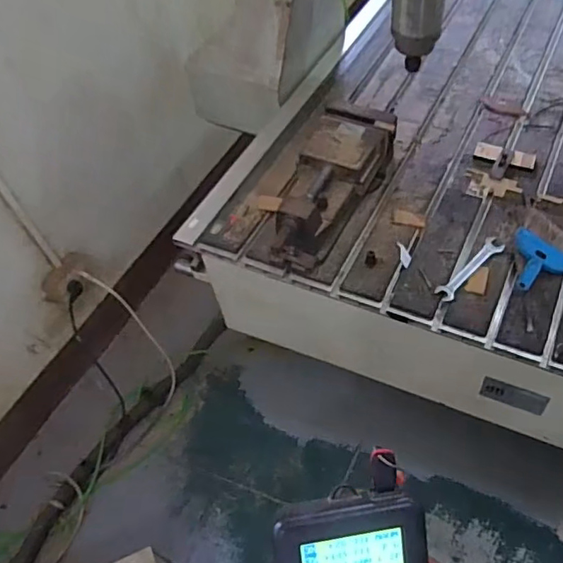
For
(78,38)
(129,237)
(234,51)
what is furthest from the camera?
(129,237)

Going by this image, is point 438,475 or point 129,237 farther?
point 129,237

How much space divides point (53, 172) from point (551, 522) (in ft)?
5.519

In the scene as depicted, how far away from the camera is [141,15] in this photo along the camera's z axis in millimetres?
1704

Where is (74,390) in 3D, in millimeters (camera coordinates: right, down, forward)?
(-618, 357, 1778)

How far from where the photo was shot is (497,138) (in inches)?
49.05

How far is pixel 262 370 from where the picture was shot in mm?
1759

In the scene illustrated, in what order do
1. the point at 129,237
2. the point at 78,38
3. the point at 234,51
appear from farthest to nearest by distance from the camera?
1. the point at 129,237
2. the point at 78,38
3. the point at 234,51

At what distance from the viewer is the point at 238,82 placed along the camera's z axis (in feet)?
4.689

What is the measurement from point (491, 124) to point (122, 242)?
4.092 feet

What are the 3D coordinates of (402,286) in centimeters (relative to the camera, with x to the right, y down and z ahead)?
(23.5, 1.7, 100.2)

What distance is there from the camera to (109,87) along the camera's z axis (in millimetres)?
1721

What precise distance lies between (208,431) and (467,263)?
1028 mm

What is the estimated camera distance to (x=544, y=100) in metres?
1.334

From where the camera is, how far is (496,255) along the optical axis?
101.7 cm

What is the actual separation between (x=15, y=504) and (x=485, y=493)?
1.342 meters

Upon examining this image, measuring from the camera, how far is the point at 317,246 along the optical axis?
1041 millimetres

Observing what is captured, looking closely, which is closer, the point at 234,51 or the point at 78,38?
the point at 234,51

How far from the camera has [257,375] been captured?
1.760 meters

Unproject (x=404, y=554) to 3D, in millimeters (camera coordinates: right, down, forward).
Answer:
(88, 195, 352)

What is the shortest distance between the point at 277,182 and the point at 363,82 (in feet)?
1.373

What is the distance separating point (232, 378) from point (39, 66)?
0.949 meters
